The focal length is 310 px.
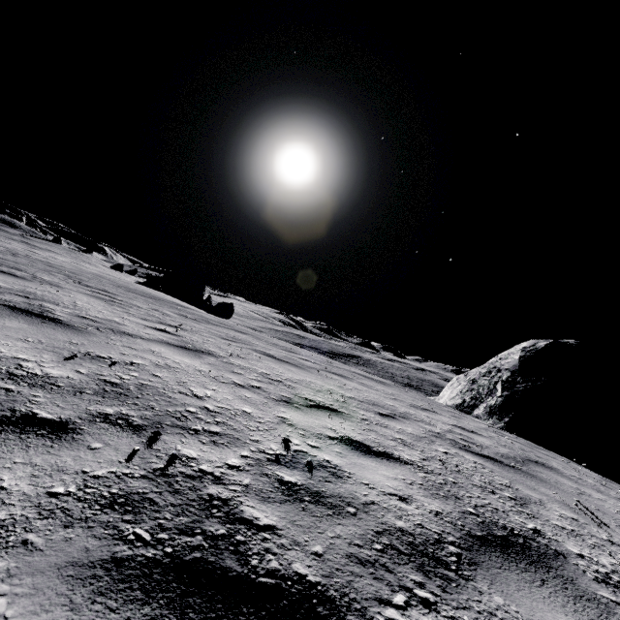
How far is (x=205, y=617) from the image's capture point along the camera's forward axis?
86 centimetres

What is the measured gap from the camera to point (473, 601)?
4.17 feet

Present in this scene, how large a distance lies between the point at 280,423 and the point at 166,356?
6.01ft

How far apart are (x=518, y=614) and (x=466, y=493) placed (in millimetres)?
1269

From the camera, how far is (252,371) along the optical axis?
14.8ft

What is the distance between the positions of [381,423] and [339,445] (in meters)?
1.52

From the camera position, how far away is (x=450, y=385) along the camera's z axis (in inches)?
693

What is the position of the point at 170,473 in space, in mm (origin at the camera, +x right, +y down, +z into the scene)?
(-657, 766, 1455)

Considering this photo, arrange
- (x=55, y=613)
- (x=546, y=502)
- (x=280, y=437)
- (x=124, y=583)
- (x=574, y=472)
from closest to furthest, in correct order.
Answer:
(x=55, y=613), (x=124, y=583), (x=280, y=437), (x=546, y=502), (x=574, y=472)

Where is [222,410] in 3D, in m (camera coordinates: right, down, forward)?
(-0.70, 0.80, 2.49)

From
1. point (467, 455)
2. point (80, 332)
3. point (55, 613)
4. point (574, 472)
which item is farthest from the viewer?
point (574, 472)

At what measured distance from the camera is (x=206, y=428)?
6.72ft

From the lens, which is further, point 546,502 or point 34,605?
point 546,502

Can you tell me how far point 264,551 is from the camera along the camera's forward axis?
3.82 feet

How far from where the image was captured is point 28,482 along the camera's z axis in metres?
1.13

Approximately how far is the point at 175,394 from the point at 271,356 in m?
4.49

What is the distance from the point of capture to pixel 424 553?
4.87 ft

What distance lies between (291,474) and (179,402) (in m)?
1.06

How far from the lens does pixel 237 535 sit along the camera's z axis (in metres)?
1.20

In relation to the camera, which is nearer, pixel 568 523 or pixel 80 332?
pixel 568 523

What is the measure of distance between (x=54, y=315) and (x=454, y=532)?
4696 millimetres

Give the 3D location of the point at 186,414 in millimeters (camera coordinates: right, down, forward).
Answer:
(-867, 731, 2176)

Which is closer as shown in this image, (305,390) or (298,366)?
(305,390)
